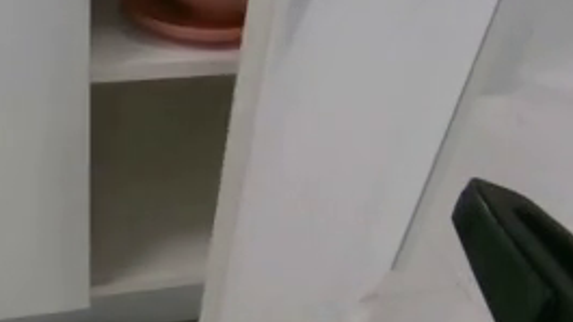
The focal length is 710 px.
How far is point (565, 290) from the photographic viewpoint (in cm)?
10.7

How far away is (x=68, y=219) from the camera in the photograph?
68.2cm

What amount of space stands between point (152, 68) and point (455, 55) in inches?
10.72

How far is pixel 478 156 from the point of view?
4.571 feet

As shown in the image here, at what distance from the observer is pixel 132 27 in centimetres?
70.8

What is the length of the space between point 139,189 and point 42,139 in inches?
12.24

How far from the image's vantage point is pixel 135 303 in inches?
33.51

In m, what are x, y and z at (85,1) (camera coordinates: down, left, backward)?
(-0.129, 0.164, -0.572)

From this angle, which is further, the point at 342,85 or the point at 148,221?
the point at 148,221

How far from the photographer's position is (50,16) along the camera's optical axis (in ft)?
1.860

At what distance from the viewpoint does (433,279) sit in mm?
1049

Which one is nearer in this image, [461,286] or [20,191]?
[20,191]

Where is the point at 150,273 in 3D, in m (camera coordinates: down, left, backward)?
(0.135, 0.164, -0.826)

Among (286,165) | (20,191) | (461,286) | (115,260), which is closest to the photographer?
(286,165)

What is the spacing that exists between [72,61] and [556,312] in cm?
54.5

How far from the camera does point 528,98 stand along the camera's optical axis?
1.599 metres

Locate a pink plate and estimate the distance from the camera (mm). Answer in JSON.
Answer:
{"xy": [163, 18], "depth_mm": 703}
